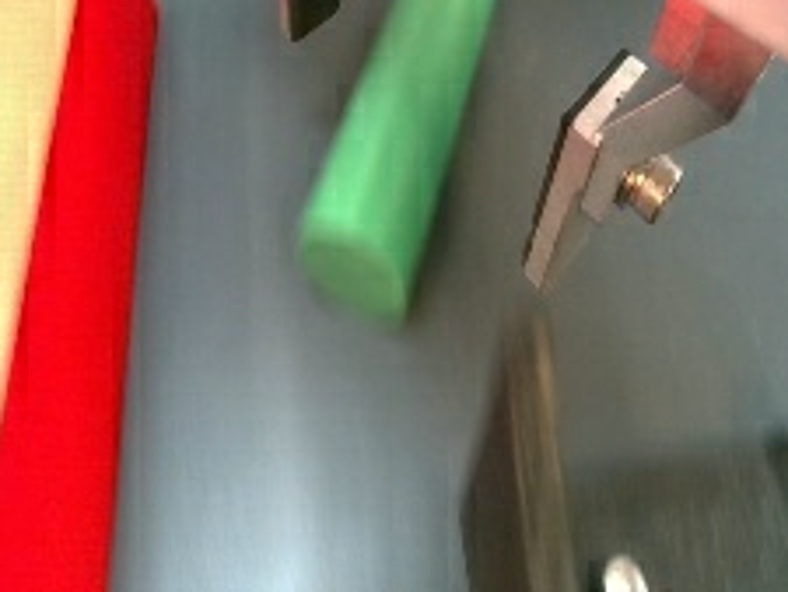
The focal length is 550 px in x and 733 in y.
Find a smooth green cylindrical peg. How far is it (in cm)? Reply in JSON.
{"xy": [369, 211], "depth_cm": 13.9}
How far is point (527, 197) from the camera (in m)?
0.177
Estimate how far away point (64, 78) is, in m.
0.138
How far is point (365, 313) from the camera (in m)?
0.160
